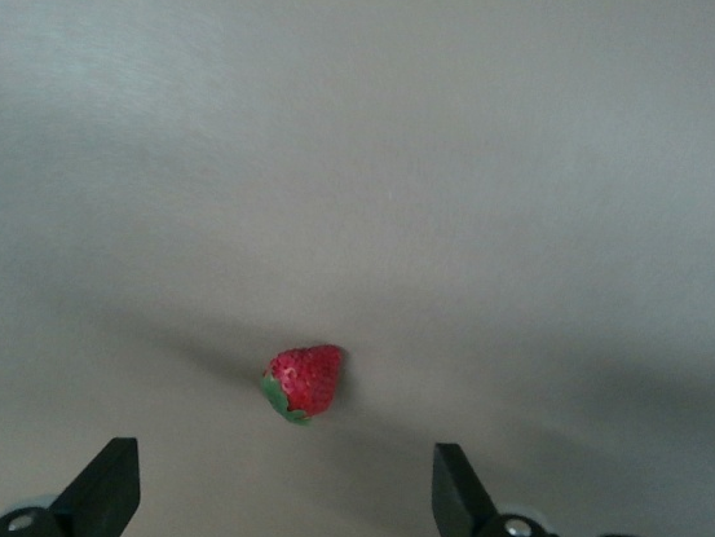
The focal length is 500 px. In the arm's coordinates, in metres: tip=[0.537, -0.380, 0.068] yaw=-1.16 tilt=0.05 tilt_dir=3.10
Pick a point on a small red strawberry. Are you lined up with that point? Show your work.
Small red strawberry: pixel (301, 378)
Spot straight below the gripper: (295, 417)
Offset right in the picture ≈ 0.004 m
Offset up in the picture ≈ 0.016 m
Picture right, in the arm's axes = (cos(yaw), sin(yaw)) = (cos(-1.16), sin(-1.16)) = (0.399, -0.917)
Picture up, in the arm's axes = (-sin(yaw), cos(yaw)) = (0.917, 0.399)
Move = offset right × picture right + offset up × picture up = 0.004 × (0.399, -0.917) + 0.016 × (0.917, 0.399) = (0.016, 0.003) m
Goal = tip + move = (0.537, -0.380) + (0.016, 0.003) = (0.553, -0.377) m
Distance to move = √(0.016² + 0.003²) = 0.016 m
Lined up (within 0.02 m)? 0.016 < 0.02, so yes
